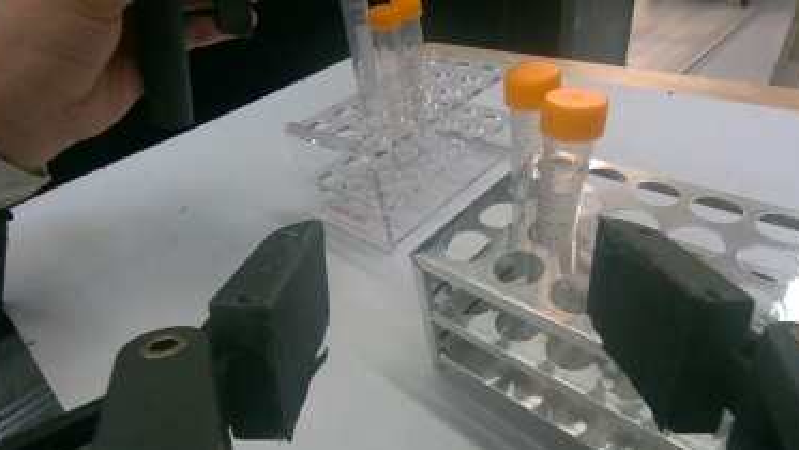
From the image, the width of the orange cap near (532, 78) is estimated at 0.019 m.
